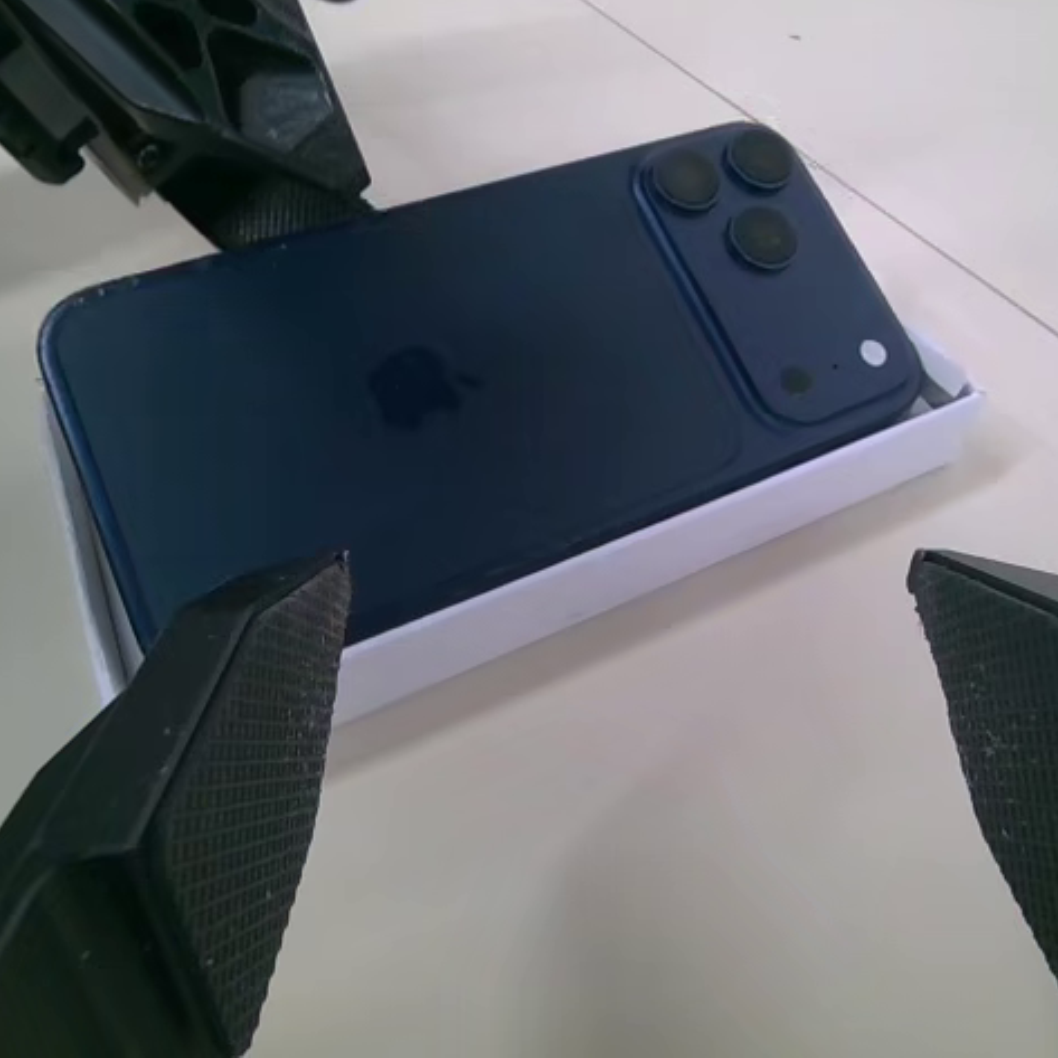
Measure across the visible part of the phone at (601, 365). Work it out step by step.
True span ≈ 16.0 cm
Endpoints: (87, 500), (879, 293)
Apparent span = √((879 − 87)² + (500 − 293)²) = 819 px
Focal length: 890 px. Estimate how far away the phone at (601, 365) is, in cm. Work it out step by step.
Distance from the camera = focal length × true span ÷ apparent span = 890 × 16.0 ÷ 819 = 17.4 cm
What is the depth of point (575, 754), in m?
0.154
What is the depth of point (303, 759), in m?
0.085
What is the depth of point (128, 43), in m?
0.126
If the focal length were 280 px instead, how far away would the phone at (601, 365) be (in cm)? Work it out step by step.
Distance from the camera = focal length × true span ÷ apparent span = 280 × 16.0 ÷ 819 = 5.5 cm
